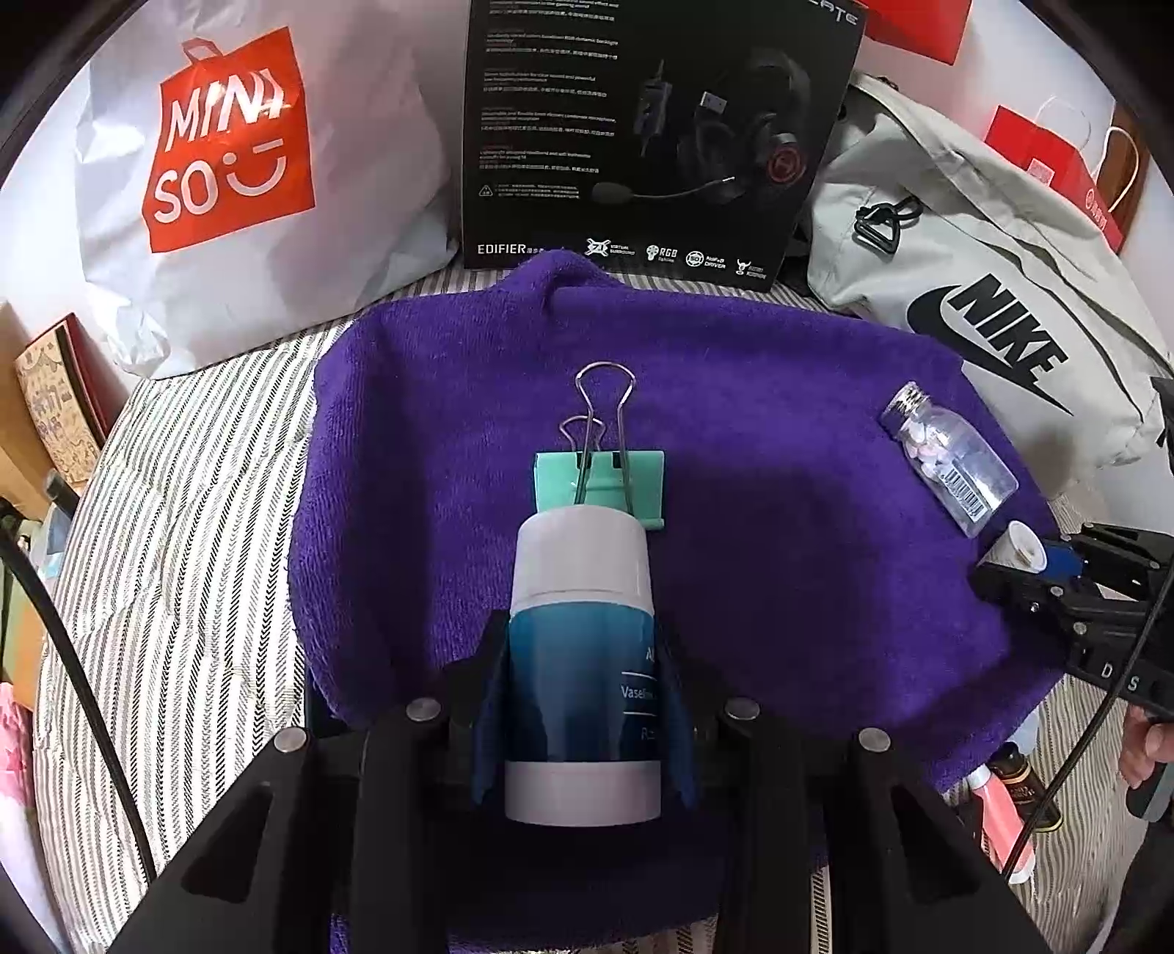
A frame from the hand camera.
Would a 2 cm slot accommodate the blue-and-white Vaseline bottle widthwise?
no
The black headset box — depth?
Depth: 17.8 cm.
Range to the purple towel?
Its depth is about 14.9 cm.
I'd like the distance from the camera to the teal binder clip.
Roughly 14.0 cm from the viewpoint.
Compare the depth of the Miniso bag near [246, 243] and the blue-and-white Vaseline bottle. Which is farther?
The Miniso bag sits farther back.
I'm wondering how far the blue-and-white Vaseline bottle near [585, 693] is from the teal binder clip near [621, 478].
It's about 7.2 cm.
